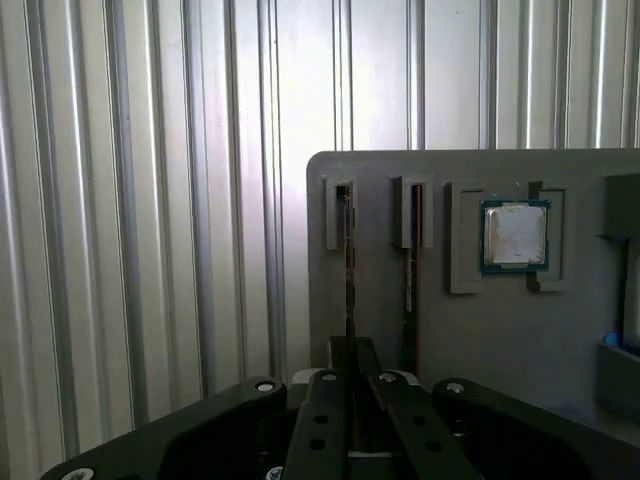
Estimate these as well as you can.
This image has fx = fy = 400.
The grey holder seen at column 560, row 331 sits 217 mm from the camera.
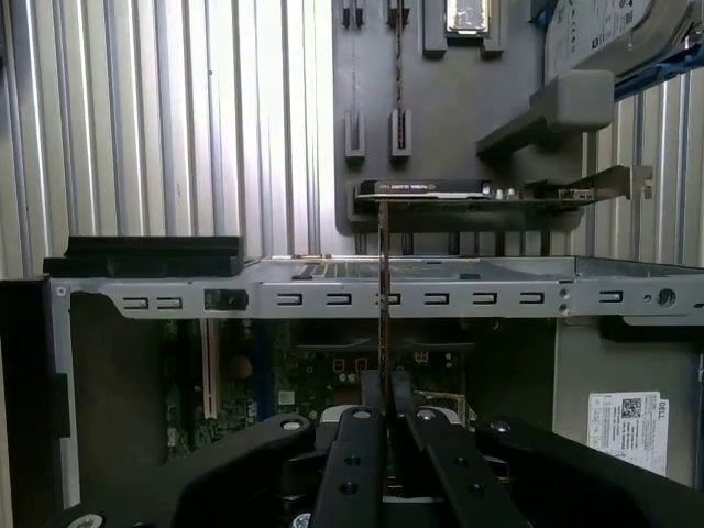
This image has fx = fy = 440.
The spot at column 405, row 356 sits 356 mm from the camera.
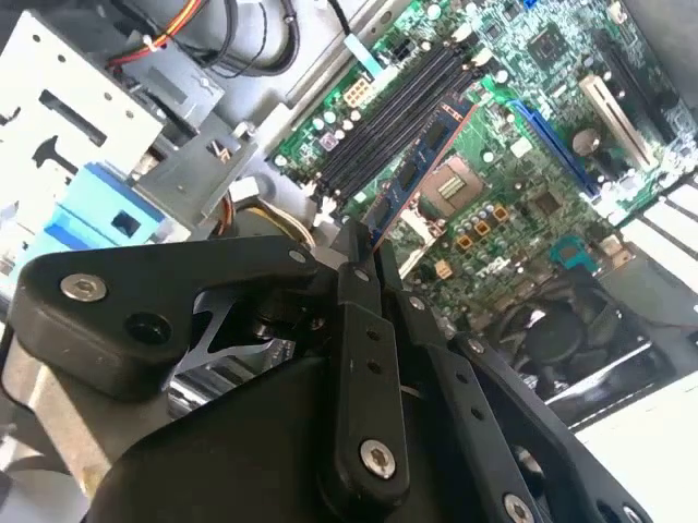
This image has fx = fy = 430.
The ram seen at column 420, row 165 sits 143 mm from the camera.
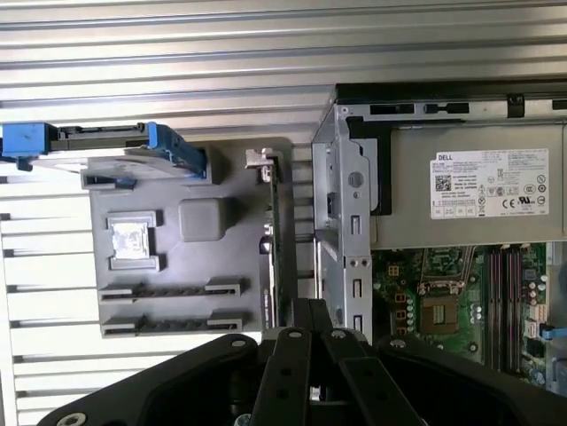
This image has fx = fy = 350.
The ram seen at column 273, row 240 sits 302 mm from the camera.
